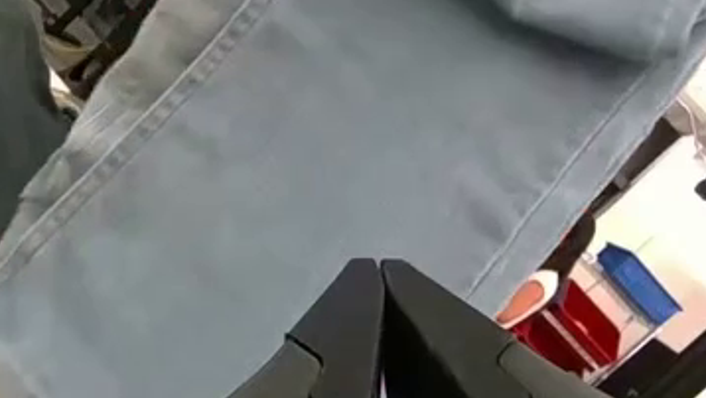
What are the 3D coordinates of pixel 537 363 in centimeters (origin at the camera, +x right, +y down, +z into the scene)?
(2.0, 1.8, 7.0)

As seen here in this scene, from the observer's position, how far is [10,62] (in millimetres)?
464

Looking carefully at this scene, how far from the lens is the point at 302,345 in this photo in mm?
74

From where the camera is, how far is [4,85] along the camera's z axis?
1.485 ft

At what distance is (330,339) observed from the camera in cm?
7.5

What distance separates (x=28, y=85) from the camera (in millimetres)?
478

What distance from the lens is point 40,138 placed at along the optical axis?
488 mm

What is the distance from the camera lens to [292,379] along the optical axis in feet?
0.216

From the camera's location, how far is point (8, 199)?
1.474ft

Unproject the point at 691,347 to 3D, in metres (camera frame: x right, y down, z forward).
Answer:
(0.410, 0.181, 0.803)

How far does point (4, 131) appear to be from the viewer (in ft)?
1.470

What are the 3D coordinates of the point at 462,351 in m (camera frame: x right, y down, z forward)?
(0.012, 0.017, 0.073)
